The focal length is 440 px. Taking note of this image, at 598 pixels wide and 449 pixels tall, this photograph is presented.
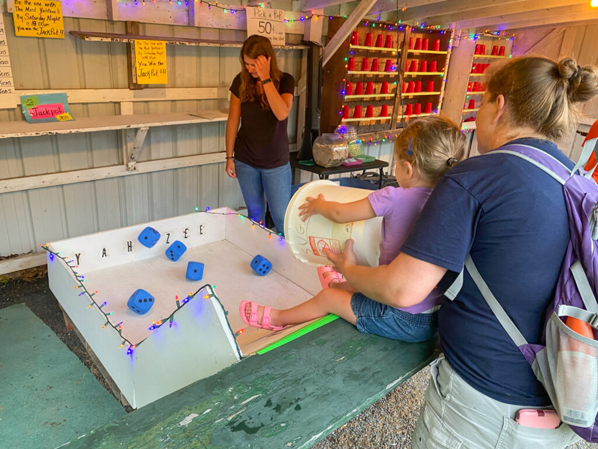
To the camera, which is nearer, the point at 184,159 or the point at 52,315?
the point at 52,315

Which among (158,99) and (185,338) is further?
(158,99)

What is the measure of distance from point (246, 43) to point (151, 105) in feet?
3.33

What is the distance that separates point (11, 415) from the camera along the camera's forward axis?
1.78 metres

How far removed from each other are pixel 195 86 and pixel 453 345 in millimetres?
2815

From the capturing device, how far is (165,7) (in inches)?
113

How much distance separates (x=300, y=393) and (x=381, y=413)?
991 millimetres

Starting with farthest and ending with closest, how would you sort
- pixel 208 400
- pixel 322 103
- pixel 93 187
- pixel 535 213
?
1. pixel 322 103
2. pixel 93 187
3. pixel 208 400
4. pixel 535 213

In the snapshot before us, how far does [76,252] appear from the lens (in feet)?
7.94

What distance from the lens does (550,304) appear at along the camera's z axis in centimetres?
86

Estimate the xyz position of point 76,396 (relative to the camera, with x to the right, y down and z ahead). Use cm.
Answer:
(-96, 75, 191)

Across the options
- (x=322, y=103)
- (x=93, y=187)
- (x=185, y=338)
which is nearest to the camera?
(x=185, y=338)

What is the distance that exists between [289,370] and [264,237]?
1635 millimetres

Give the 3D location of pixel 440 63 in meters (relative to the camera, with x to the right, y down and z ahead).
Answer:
(1.56, -1.78, 4.86)

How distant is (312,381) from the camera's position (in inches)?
43.0

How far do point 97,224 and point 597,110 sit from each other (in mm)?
5674

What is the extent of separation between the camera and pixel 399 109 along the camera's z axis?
4727 millimetres

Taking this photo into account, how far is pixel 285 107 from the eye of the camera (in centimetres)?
245

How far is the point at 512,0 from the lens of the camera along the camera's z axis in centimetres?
338

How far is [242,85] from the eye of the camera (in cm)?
250

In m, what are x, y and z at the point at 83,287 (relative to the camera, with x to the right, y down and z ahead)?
(-0.97, 0.28, 1.98)

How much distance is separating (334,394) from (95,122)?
2.31 metres

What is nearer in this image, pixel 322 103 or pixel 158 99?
pixel 158 99
